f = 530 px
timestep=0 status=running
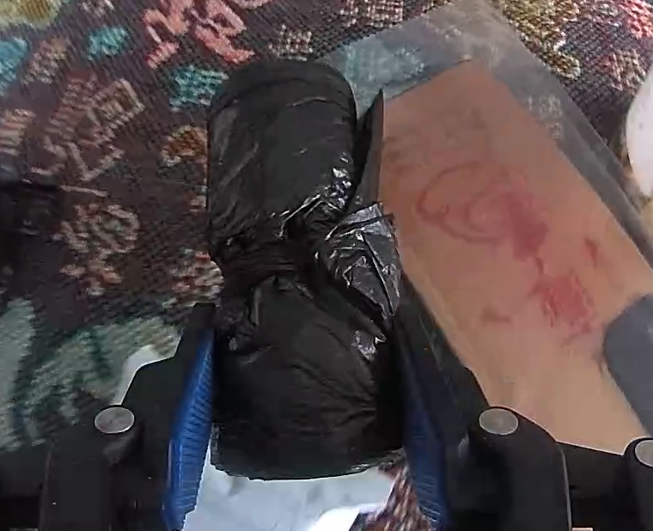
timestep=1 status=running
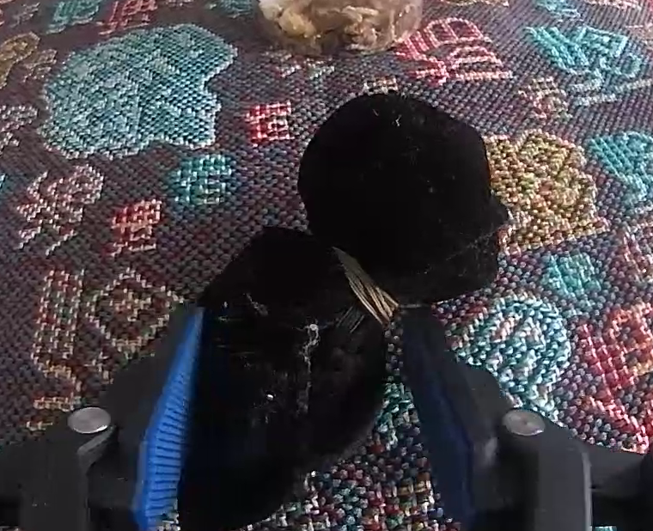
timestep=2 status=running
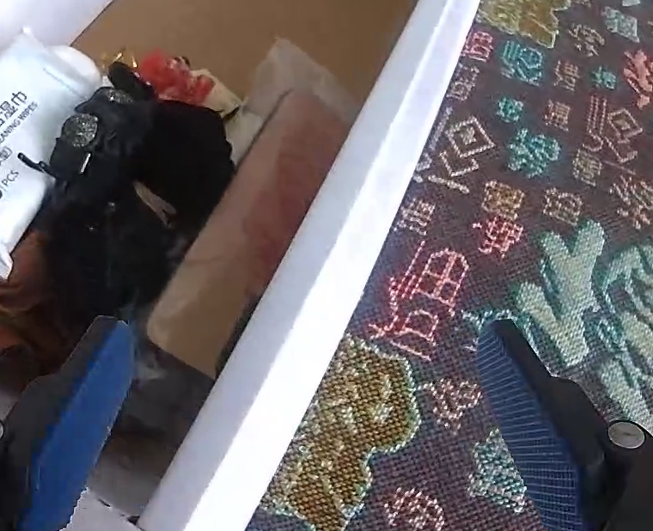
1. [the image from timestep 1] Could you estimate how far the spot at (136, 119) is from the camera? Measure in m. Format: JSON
{"answer_m": 0.202}
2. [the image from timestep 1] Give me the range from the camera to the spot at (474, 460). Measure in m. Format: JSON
{"answer_m": 0.074}
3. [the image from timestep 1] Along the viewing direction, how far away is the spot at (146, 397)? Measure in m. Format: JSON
{"answer_m": 0.085}
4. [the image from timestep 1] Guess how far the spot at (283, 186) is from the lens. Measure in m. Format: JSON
{"answer_m": 0.179}
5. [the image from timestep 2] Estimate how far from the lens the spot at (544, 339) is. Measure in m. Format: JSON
{"answer_m": 0.269}
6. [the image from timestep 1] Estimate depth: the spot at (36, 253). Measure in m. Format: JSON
{"answer_m": 0.166}
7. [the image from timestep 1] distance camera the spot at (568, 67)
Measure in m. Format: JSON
{"answer_m": 0.211}
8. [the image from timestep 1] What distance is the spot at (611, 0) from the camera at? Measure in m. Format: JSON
{"answer_m": 0.250}
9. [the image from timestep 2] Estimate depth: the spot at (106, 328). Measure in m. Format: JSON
{"answer_m": 0.104}
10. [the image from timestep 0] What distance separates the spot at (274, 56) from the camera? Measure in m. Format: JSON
{"answer_m": 0.201}
